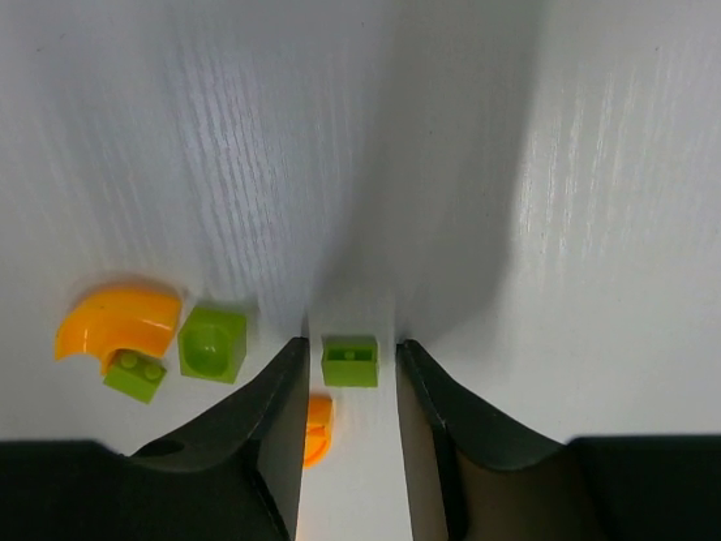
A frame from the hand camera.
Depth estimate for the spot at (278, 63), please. 0.107 m
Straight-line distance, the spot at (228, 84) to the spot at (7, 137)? 0.059 m
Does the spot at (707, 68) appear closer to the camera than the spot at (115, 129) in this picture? Yep
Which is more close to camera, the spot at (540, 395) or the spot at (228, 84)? The spot at (228, 84)
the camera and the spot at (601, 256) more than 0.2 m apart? Nope
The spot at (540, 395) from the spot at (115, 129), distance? 0.136 m
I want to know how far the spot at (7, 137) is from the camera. 0.124 m
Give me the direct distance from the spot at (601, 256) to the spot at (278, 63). 0.087 m
